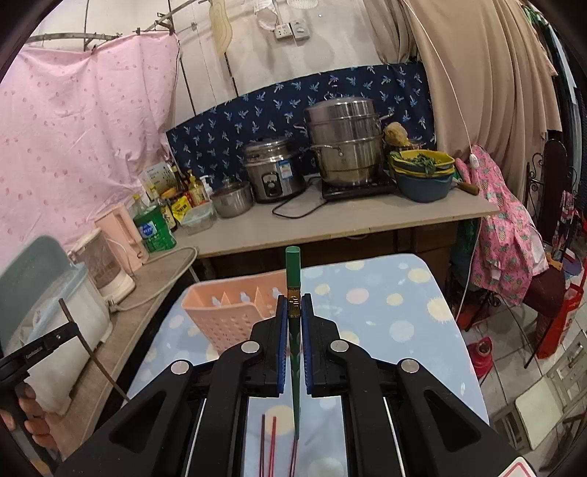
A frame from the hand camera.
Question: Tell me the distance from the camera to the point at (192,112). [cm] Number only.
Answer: 108.7

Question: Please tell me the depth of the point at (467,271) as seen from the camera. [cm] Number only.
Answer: 76.0

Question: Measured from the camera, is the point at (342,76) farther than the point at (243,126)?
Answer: No

